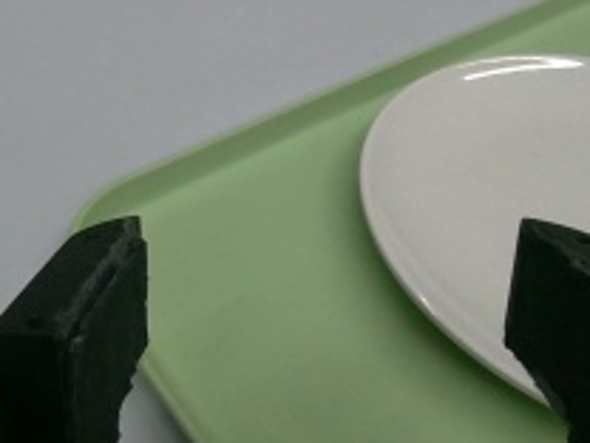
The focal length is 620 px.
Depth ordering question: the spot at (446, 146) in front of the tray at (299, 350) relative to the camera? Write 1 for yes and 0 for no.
0

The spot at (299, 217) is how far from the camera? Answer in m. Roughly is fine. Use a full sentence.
Seen from the camera, the spot at (299, 217) lies at a depth of 0.25 m.

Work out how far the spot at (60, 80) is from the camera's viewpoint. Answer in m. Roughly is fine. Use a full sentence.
Relative to the camera, the spot at (60, 80) sits at a depth of 0.31 m.

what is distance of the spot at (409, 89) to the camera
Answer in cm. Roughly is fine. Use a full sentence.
The z-distance from the camera to the spot at (409, 89) is 29 cm.

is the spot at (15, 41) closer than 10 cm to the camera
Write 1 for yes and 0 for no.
0

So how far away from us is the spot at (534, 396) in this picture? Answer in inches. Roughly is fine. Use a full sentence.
The spot at (534, 396) appears at a camera distance of 8 in.

